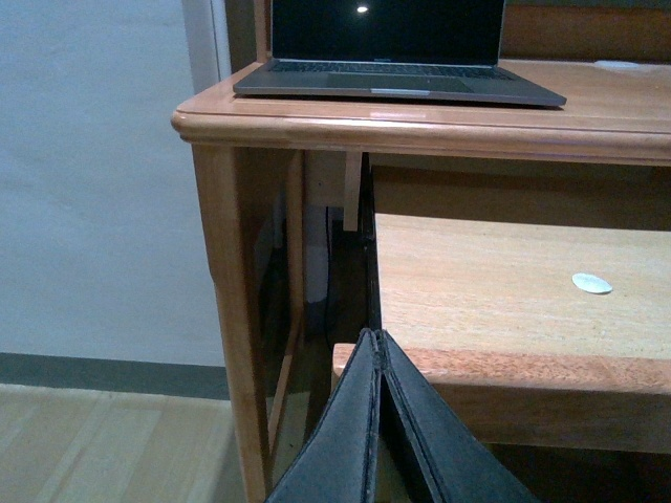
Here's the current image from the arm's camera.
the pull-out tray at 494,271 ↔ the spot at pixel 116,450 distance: 87.0 cm.
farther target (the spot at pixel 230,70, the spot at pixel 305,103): The spot at pixel 230,70.
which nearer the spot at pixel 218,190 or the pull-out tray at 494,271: The pull-out tray at 494,271.
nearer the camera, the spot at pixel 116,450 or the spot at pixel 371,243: The spot at pixel 371,243.
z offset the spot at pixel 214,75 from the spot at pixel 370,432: 58.1 cm.
